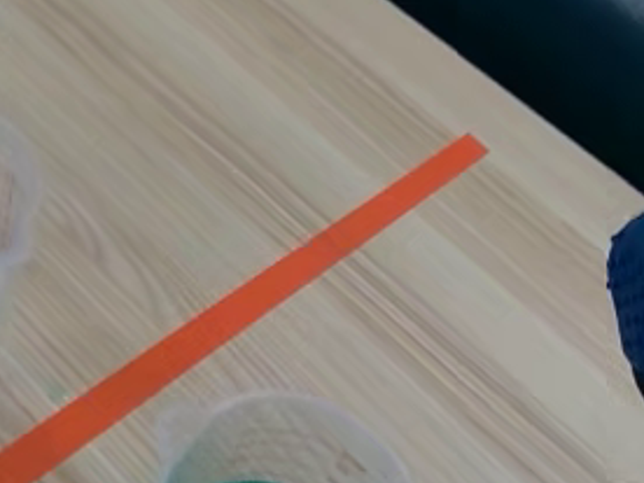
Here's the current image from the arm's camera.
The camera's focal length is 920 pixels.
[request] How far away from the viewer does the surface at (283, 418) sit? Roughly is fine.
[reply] around 333mm
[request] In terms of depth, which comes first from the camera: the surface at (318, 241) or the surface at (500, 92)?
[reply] the surface at (318, 241)
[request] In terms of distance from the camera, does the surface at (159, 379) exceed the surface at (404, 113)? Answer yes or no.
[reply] no
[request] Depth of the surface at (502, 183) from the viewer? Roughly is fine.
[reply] around 569mm
